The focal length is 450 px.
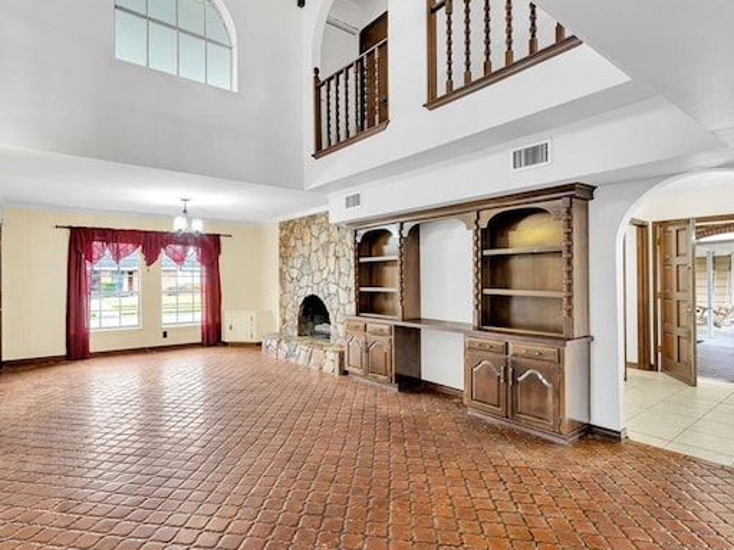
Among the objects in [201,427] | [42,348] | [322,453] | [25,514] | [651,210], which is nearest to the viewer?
[25,514]

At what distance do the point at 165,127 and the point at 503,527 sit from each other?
16.2ft

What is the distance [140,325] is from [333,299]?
13.5 ft

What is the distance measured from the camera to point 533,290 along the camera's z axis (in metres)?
4.39

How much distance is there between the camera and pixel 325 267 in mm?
7439

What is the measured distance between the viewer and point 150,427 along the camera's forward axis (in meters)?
4.34

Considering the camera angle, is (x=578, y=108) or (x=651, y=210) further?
(x=651, y=210)

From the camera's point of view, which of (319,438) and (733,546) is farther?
(319,438)

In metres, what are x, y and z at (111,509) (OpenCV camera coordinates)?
(-1.60, 1.47, 2.82)

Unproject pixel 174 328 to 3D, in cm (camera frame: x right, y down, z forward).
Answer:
(-385, 107, 902)

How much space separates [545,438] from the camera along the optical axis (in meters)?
3.90

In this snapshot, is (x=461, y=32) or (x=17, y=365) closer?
(x=461, y=32)

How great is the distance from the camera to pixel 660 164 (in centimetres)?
323

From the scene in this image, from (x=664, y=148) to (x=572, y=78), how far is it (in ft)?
2.64

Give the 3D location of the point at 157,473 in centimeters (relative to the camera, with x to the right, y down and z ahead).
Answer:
(-155, 147, 333)

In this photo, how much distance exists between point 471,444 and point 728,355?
6516mm

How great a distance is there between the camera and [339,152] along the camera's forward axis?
5.43 metres

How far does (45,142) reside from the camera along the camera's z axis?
14.1 ft

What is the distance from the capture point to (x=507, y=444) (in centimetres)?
378

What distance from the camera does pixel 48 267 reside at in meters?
7.64

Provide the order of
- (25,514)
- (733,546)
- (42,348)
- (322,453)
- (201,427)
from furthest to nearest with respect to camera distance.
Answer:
(42,348)
(201,427)
(322,453)
(25,514)
(733,546)

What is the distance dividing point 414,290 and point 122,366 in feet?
16.0

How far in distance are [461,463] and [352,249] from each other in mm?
3764
